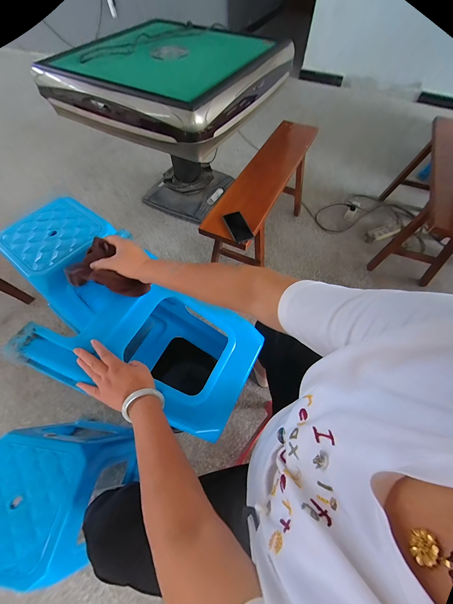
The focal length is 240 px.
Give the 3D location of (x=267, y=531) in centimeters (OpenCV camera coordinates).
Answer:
(4.3, 24.0, 25.0)

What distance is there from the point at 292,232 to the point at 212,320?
1.24 meters

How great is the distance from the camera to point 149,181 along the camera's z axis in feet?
6.31

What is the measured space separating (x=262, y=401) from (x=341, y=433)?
876 mm

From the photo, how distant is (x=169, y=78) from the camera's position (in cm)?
128.9

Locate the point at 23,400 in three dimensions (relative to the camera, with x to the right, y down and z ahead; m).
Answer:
(-0.941, 0.456, 1.111)

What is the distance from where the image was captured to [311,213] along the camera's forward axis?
1.69m

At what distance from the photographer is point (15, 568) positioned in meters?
0.51

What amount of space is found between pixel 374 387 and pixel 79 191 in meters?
2.12

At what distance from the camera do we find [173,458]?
1.143 feet

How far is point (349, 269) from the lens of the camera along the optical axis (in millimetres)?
1414

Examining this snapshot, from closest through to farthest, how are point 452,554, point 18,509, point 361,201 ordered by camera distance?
point 452,554 < point 18,509 < point 361,201

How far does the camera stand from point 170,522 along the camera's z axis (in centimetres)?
27.5

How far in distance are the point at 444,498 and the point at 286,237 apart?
152.1cm

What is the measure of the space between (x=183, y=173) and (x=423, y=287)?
1.57 meters

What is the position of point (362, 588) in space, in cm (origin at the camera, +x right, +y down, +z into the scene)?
(9.0, 19.0, 15.9)

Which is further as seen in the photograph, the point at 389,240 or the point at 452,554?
the point at 389,240

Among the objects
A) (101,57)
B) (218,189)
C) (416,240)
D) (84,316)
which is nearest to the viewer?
(84,316)

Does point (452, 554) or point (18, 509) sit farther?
point (18, 509)

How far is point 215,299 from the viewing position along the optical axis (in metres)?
0.42

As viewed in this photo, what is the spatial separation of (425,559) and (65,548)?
2.441 ft

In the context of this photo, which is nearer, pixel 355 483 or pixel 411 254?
pixel 355 483

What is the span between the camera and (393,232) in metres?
1.46
